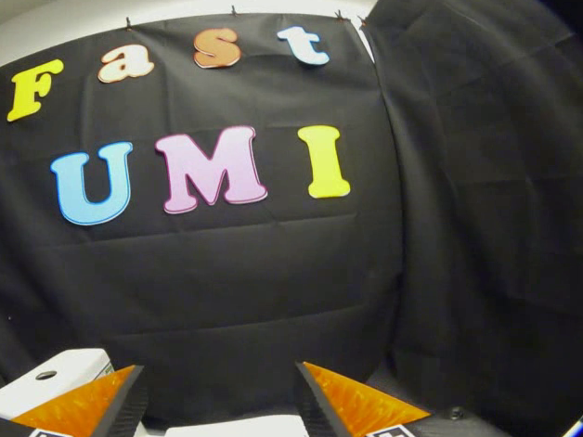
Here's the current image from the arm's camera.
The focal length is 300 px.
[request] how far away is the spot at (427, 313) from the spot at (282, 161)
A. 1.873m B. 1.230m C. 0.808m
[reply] C
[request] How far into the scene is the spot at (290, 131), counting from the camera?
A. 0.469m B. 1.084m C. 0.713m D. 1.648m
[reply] B
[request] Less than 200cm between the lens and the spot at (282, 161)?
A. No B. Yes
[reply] B
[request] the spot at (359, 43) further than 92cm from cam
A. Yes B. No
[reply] A
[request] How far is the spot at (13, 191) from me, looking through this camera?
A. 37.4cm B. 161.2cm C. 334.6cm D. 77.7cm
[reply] D
